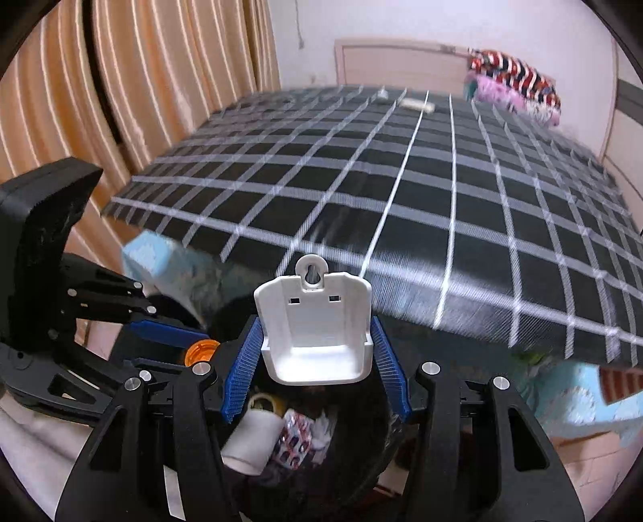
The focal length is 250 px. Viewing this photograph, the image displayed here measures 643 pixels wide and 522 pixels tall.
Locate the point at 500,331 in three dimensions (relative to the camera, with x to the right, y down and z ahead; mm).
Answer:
(96, 37, 103)

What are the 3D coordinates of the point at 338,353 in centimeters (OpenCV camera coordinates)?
(1.0, 5.1, 13.2)

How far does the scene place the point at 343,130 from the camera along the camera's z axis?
0.901 ft

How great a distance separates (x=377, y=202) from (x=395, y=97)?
0.352 metres

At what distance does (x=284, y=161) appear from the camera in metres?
0.236

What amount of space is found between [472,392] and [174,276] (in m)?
0.633

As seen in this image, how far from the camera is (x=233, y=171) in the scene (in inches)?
9.47

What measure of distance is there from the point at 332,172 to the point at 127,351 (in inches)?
14.52

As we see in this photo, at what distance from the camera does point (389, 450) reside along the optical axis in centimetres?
15.6

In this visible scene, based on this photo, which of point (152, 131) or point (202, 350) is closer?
point (202, 350)

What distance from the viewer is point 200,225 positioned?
0.189 meters

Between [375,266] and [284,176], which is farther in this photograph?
[284,176]

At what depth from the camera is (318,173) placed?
21.1cm

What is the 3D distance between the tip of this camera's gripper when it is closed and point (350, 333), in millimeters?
15

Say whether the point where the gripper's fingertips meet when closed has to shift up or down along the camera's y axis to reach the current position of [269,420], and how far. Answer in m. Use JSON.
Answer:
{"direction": "down", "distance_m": 0.174}

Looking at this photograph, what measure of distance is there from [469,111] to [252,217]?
414mm

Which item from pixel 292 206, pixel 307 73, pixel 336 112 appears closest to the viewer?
pixel 292 206

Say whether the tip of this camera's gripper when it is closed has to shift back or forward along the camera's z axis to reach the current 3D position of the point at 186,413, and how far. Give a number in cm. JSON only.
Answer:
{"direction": "back", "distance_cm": 7.6}

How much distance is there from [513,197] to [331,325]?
190mm

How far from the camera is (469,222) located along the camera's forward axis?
0.495 feet

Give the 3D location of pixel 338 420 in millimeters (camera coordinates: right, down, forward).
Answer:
(24, 220, 293)

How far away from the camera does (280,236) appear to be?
0.165m

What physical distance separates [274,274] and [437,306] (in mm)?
96

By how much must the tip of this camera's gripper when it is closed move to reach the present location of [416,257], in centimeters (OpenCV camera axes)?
(5.5, -4.0, 1.0)

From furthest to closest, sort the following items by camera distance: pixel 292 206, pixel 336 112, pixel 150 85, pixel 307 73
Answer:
1. pixel 307 73
2. pixel 150 85
3. pixel 336 112
4. pixel 292 206

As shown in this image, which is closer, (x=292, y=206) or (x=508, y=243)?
(x=508, y=243)

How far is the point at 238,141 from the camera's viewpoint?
30.1cm
